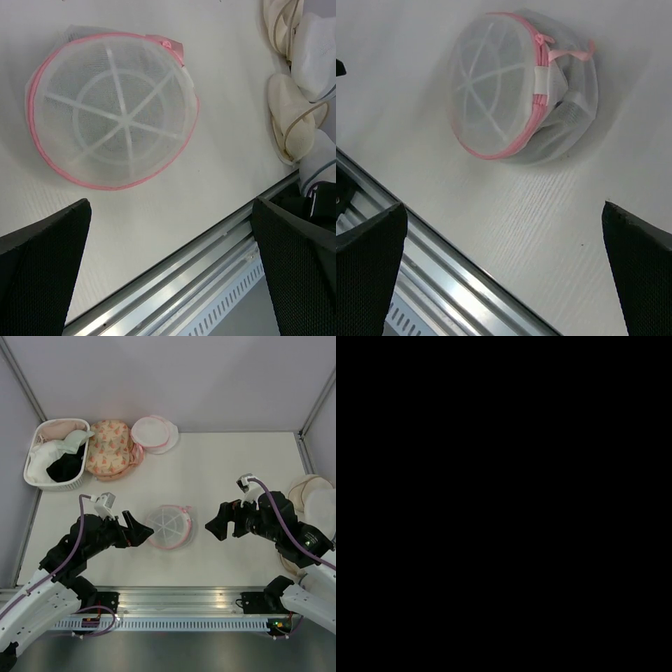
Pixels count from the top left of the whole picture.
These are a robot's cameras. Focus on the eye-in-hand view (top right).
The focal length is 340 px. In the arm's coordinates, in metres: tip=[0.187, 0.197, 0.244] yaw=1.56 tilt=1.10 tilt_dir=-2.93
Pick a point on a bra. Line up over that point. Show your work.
Bra: at (565, 125)
Where the gripper would land: (592, 219)
Error right in the picture ≈ -0.013 m
Error up in the picture ≈ 0.090 m
Picture right, in the arm's axes = (cos(yaw), sin(yaw)) = (cos(1.56), sin(1.56)) = (0.011, 1.000)
Picture up, in the arm's axes = (-sin(yaw), cos(yaw)) = (-1.000, 0.011)
Move = error right × picture right + error up × picture up = -0.013 × (0.011, 1.000) + 0.090 × (-1.000, 0.011) = (-0.090, -0.012) m
New position = tip + move = (0.187, 0.197) + (-0.090, -0.012) = (0.097, 0.185) m
Length of the move = √((-0.090)² + (-0.012)²) = 0.091 m
Already lined up (within 0.02 m)? 0.091 ≥ 0.02, so no
